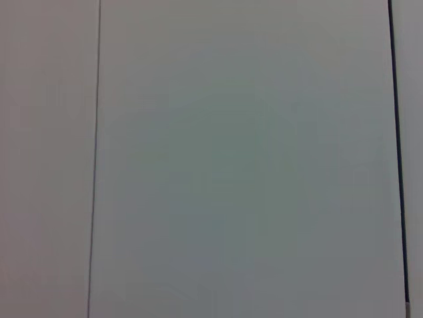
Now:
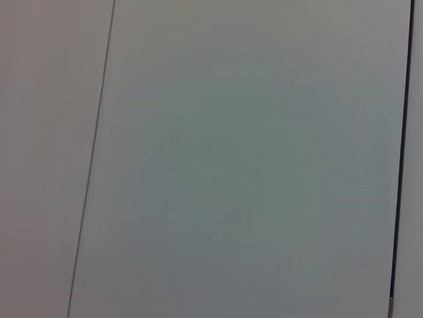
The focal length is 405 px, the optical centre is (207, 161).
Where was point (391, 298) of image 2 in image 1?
[407, 302]
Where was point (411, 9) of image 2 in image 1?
[390, 13]
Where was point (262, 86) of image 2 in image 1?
[253, 104]
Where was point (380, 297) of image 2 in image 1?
[396, 302]
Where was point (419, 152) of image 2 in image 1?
[416, 153]
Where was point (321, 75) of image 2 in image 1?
[310, 87]
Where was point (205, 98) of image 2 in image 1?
[199, 122]
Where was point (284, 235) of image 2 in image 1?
[293, 250]
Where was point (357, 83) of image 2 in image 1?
[345, 91]
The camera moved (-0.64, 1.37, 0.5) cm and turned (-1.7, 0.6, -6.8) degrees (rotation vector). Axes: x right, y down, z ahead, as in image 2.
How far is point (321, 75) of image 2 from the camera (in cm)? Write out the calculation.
In image 1: (310, 87)
Lens distortion: small
Without the rotation = (310, 87) rotated by (1.7, -0.6, 6.8) degrees = (315, 87)
Shift in y = 87 − 75 = 12 px
Pixels from centre = 87 − 161 = -74 px
Depth = (focal length × move down − pixels from centre × move ahead) ÷ shift = (405 × 1.37 − (-74) × 0.5) ÷ 12 = (554.85 − (-37)) ÷ 12 = 591.85 ÷ 12 = 49.3 cm
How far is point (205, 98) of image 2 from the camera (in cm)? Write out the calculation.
In image 1: (199, 122)
Lens distortion: small
Without the rotation = (199, 122) rotated by (1.7, -0.6, 6.8) degrees = (200, 109)
Shift in y = 109 − 98 = 11 px
Pixels from centre = 109 − 161 = -52 px
Depth = (focal length × move down − pixels from centre × move ahead) ÷ shift = (405 × 1.37 − (-52) × 0.5) ÷ 11 = (554.85 − (-26)) ÷ 11 = 580.85 ÷ 11 = 52.8 cm
